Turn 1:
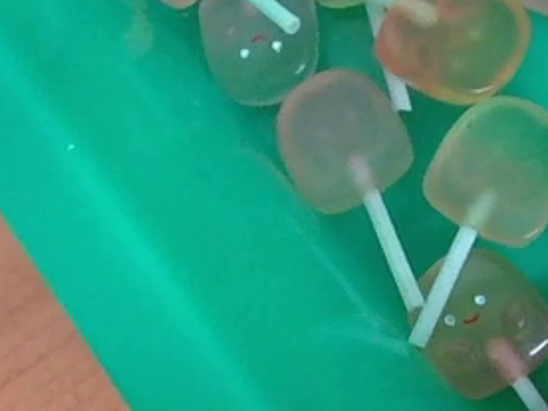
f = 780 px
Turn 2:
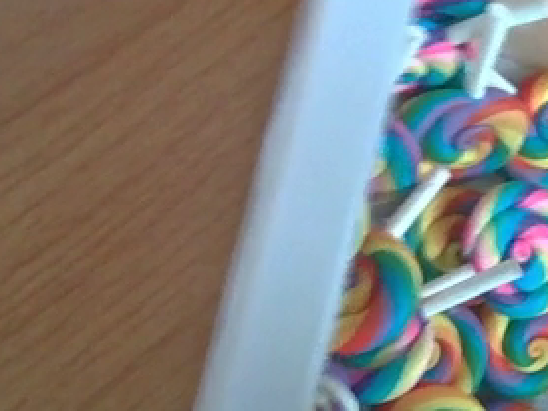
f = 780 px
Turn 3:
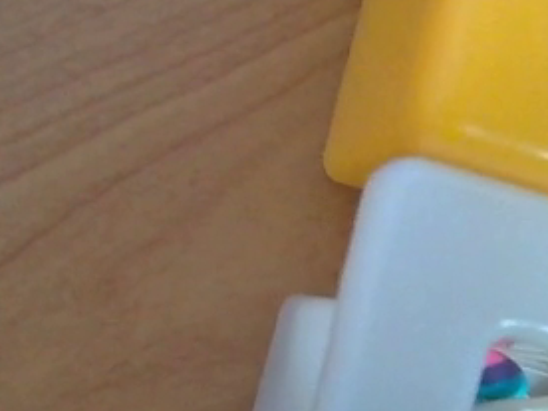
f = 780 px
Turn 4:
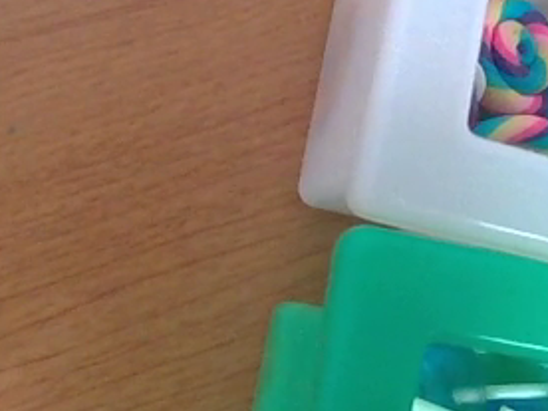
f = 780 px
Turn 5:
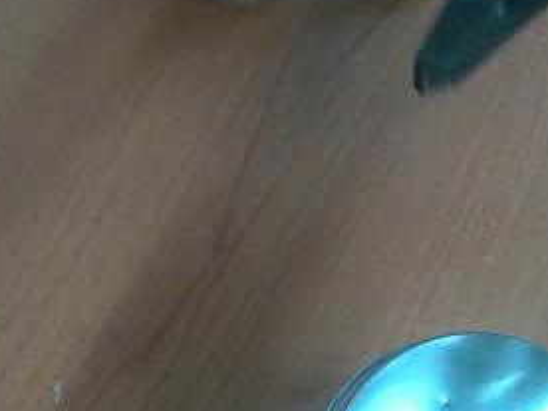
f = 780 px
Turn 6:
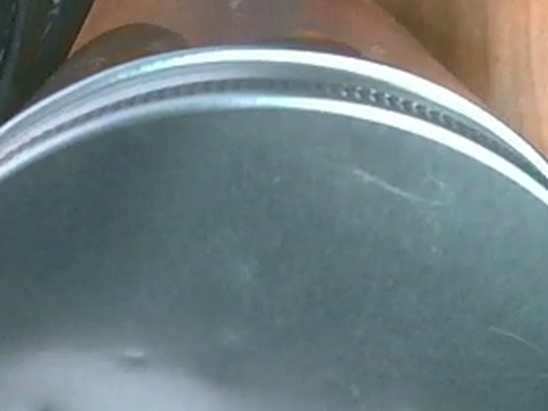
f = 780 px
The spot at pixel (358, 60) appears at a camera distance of 8 cm.
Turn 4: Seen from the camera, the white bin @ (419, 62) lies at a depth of 8 cm.
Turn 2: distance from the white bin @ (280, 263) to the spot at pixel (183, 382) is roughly 8 cm
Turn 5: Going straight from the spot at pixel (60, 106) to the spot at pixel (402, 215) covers 14 cm.
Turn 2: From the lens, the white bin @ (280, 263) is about 8 cm away.
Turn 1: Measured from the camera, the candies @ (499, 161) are 12 cm away.
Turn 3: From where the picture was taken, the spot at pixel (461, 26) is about 8 cm away.
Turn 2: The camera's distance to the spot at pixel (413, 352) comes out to 14 cm.
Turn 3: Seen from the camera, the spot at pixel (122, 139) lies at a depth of 13 cm.
